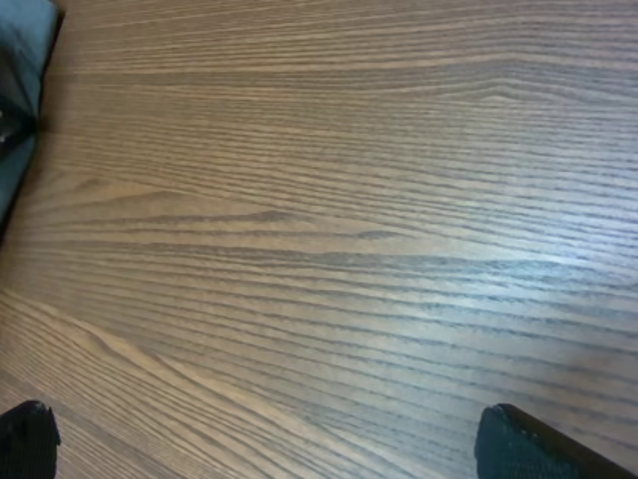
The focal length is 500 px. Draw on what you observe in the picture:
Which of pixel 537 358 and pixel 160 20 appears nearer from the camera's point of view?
pixel 537 358

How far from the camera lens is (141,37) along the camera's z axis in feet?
1.32

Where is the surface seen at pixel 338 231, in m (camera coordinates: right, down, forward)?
(0.011, -0.005, 0.308)

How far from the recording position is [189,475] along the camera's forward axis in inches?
13.11

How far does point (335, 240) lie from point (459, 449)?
0.13 m

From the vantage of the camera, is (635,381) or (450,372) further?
(450,372)

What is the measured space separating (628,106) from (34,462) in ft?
0.92

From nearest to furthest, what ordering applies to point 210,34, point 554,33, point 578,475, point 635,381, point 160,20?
point 578,475
point 635,381
point 554,33
point 210,34
point 160,20

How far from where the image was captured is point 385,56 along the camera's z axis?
30.8cm

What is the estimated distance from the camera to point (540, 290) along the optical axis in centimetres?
25.8

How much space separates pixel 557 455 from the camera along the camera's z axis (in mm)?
74

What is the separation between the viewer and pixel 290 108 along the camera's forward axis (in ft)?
1.09

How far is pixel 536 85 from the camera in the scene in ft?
0.89

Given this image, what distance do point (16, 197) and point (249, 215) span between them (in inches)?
10.76

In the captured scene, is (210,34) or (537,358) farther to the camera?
(210,34)

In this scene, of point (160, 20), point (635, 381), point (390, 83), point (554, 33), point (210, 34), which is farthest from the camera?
point (160, 20)

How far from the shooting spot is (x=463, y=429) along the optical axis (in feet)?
0.87

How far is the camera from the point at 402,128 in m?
0.30

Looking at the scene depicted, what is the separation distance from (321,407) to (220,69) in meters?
0.25

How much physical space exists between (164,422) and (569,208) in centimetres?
29.0

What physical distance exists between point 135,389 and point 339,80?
0.871 feet

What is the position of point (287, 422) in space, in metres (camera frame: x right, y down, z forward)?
(-0.020, 0.114, 0.307)

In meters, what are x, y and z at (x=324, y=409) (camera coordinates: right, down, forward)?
(0.002, 0.101, 0.298)
